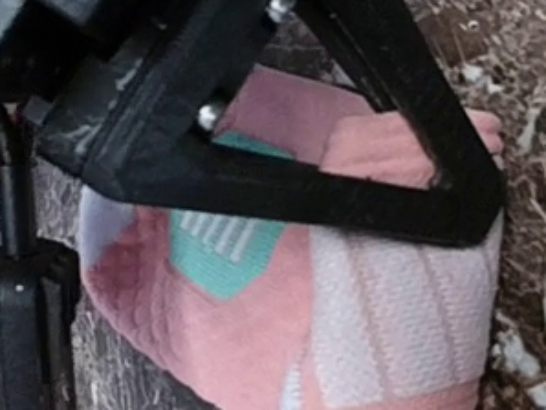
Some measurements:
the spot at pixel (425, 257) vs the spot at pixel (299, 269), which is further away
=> The spot at pixel (299, 269).
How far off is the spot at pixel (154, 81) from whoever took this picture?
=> About 9.4 cm.
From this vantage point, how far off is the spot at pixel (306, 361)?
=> About 12.7 cm.
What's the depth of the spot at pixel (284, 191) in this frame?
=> About 10.9 cm.
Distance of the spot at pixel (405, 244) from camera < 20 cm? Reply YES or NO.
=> YES.
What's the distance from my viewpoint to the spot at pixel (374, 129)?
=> About 12.6 cm.
